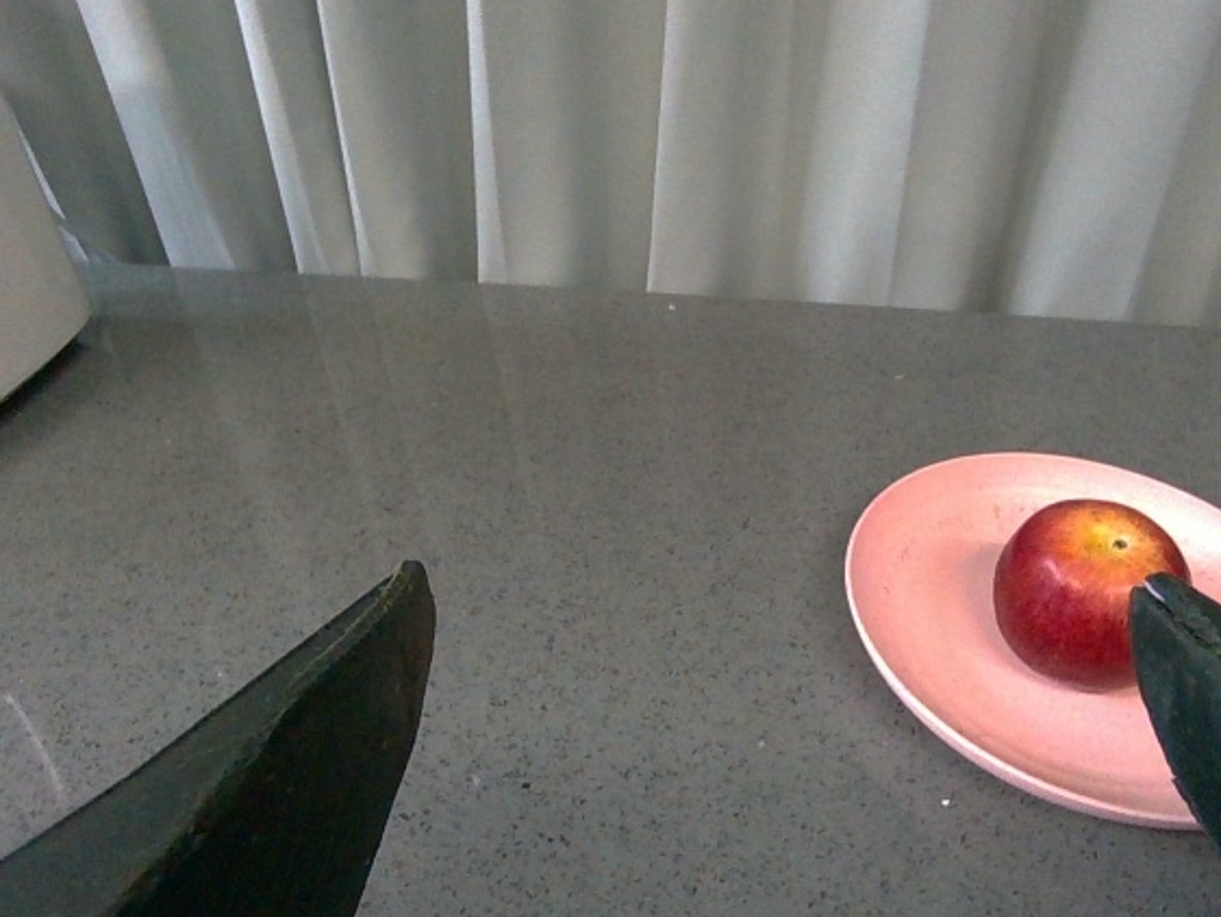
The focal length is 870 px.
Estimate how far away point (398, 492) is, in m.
0.52
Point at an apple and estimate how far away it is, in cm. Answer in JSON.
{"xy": [1070, 568], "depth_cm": 35.6}
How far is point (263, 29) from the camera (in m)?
0.65
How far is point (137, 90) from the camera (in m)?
0.71
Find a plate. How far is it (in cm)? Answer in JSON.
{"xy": [920, 626], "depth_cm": 41.5}
